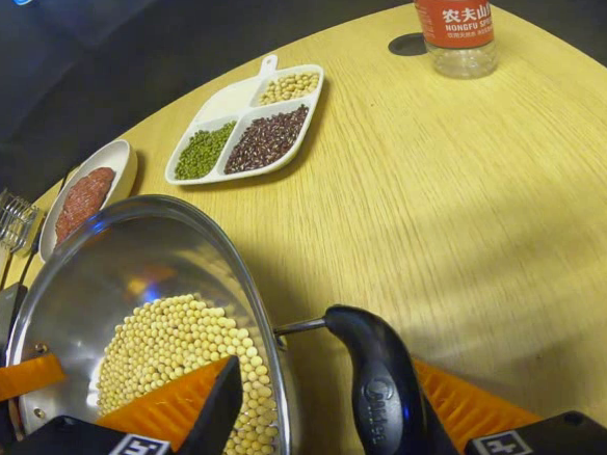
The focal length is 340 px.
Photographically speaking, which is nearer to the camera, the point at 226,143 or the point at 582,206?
the point at 582,206

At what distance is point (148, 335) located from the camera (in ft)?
0.723

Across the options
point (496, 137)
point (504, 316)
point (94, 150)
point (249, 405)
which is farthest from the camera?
point (94, 150)

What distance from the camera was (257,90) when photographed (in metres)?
0.326

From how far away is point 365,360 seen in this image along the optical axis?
98mm

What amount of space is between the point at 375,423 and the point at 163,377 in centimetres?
16.9

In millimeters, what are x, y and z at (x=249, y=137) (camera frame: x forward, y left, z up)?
(291, 49, 93)

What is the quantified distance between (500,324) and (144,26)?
560 mm

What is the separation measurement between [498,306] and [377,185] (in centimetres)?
11.4

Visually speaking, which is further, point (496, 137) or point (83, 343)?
point (83, 343)

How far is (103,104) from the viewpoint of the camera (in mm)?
466

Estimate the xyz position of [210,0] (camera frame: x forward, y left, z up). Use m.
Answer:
(0.352, 0.135, 0.361)

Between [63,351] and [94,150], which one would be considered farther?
[94,150]

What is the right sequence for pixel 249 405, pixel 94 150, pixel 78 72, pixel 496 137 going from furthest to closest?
pixel 94 150, pixel 78 72, pixel 496 137, pixel 249 405

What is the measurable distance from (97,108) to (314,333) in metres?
0.561

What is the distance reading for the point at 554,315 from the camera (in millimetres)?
117

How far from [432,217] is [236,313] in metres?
0.133

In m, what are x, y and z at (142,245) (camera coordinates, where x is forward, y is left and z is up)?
(0.218, 0.115, -0.015)

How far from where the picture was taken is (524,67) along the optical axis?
0.205m

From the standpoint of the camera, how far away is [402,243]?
0.582 ft

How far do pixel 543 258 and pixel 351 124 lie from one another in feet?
0.603

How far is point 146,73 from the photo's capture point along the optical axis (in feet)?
1.433

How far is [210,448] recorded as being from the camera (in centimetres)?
8.2
